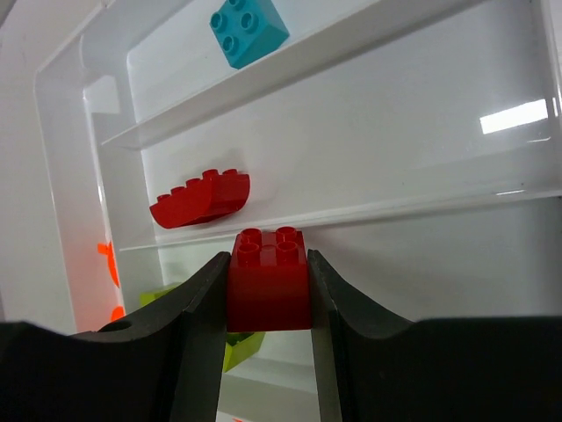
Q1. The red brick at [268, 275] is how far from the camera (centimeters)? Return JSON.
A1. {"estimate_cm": 12.8}

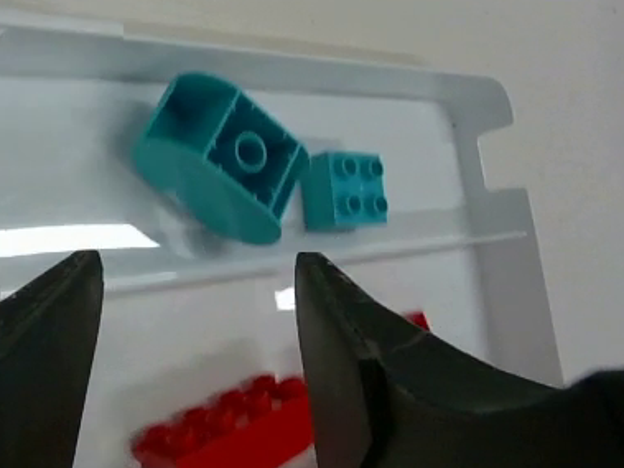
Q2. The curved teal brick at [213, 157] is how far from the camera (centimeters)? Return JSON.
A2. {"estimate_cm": 21.6}

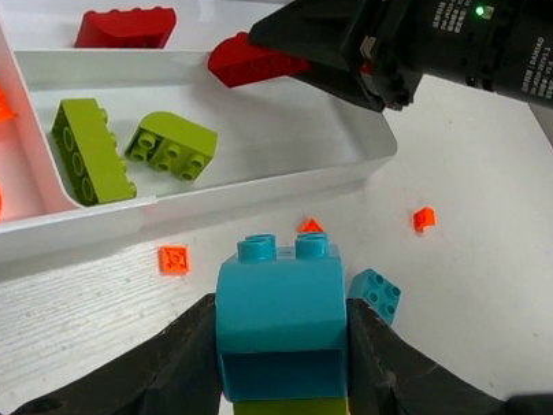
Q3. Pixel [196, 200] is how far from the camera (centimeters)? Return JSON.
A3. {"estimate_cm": 33.0}

